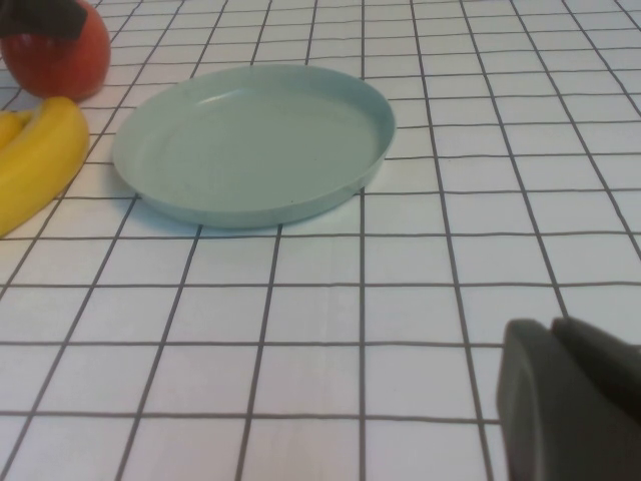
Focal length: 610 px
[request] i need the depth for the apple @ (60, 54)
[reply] 42.4 centimetres.
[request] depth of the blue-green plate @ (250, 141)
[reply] 42.3 centimetres.
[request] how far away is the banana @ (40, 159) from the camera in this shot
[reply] 36.7 centimetres.
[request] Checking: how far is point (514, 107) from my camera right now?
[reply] 44.5 centimetres.
